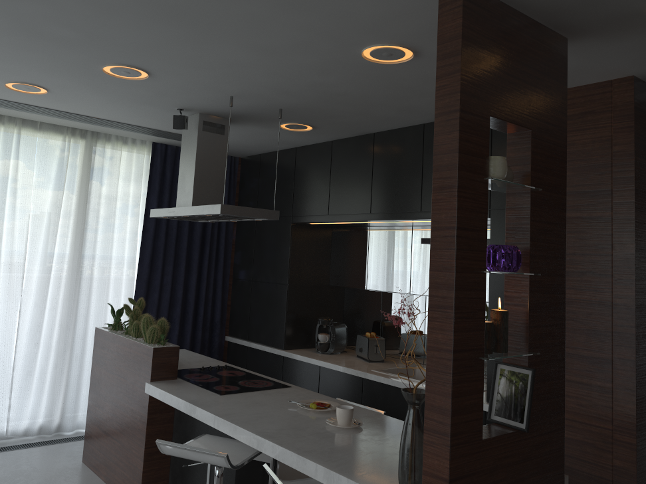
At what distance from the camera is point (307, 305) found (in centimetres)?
533

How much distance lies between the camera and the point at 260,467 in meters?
3.28

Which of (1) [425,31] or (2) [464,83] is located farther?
(1) [425,31]

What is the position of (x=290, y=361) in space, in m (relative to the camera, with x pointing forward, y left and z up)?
(5.09, 0.27, -1.01)

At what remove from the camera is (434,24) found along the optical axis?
93.5 inches

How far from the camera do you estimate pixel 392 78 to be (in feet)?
10.2

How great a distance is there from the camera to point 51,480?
160 inches

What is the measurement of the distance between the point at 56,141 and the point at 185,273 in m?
1.68

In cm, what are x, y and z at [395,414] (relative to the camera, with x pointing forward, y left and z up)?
(415, -50, -118)

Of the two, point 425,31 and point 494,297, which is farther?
point 425,31

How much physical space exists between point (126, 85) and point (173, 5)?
1.35 m

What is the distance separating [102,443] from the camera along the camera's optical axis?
415 cm

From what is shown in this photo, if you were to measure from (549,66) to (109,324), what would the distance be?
133 inches

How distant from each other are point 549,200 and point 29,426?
4449 millimetres

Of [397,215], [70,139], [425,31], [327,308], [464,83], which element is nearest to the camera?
[464,83]

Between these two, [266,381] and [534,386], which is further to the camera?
[266,381]

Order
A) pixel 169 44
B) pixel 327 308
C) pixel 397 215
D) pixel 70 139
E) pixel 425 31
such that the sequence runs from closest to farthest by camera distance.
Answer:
1. pixel 425 31
2. pixel 169 44
3. pixel 397 215
4. pixel 70 139
5. pixel 327 308

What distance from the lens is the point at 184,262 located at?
5.59 metres

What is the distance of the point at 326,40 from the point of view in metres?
2.62

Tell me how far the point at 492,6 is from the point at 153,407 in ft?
9.69

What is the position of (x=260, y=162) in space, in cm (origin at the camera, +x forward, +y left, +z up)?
(566, 60, 77)

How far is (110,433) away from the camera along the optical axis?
13.3 ft

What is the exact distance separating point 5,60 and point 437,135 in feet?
8.29
